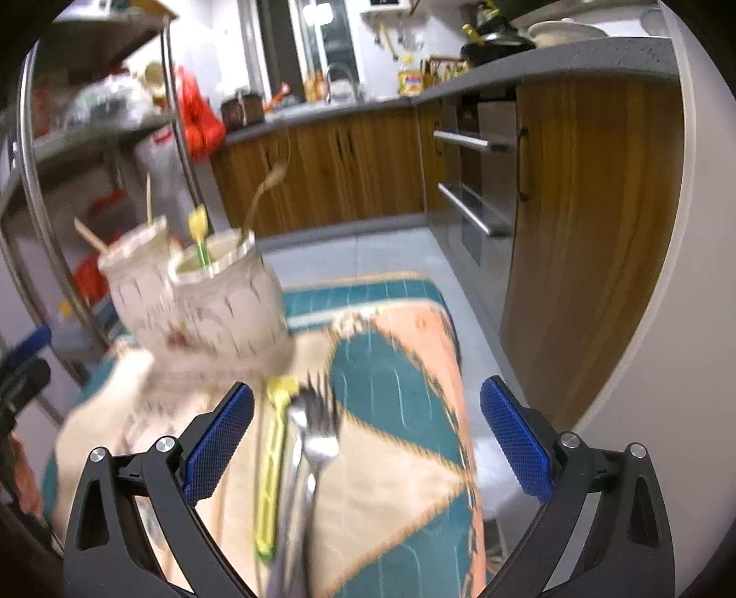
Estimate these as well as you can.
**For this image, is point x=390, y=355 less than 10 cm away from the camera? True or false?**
false

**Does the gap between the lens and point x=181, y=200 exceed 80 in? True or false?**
false

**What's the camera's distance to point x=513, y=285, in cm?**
60.8 cm

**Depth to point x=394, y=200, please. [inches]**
61.1 in

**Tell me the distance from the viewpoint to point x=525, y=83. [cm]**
32.5 cm

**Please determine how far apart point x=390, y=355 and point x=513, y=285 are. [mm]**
513 mm

